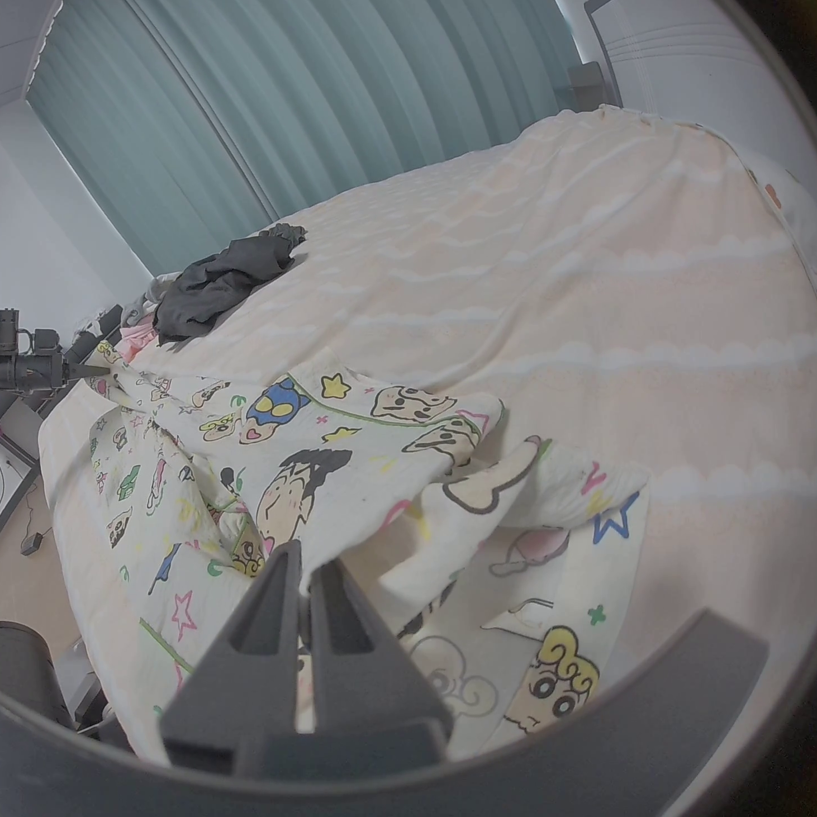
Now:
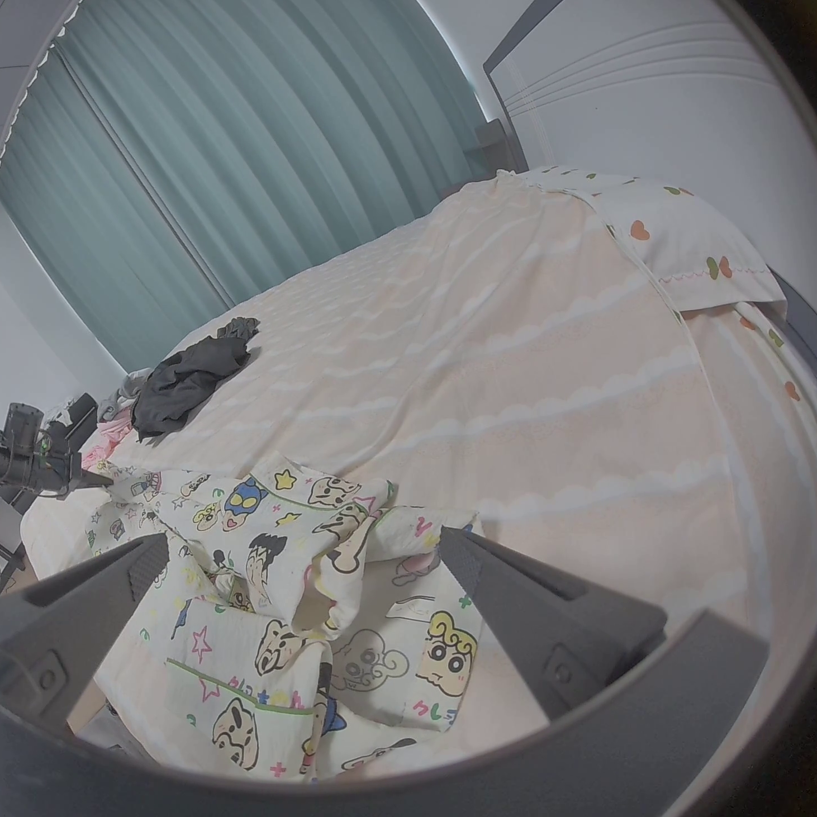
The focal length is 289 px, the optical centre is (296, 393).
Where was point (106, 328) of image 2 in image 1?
[141, 239]
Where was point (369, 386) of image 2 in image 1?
[453, 293]
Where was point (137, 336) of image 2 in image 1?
[173, 248]
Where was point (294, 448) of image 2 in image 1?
[347, 356]
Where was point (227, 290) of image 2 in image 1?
[272, 203]
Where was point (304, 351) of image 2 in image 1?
[362, 255]
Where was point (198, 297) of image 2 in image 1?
[240, 207]
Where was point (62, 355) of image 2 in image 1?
[95, 265]
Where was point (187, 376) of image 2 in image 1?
[219, 276]
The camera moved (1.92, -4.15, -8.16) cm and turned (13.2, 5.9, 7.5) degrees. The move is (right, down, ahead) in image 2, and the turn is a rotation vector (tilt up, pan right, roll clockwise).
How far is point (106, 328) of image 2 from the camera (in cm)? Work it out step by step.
Same point in image 1: (141, 239)
Lens distortion: too large to triangulate
Estimated depth: about 236.9 cm
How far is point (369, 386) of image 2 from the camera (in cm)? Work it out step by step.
Same point in image 1: (453, 293)
Lens distortion: too large to triangulate
Estimated depth: about 35.0 cm
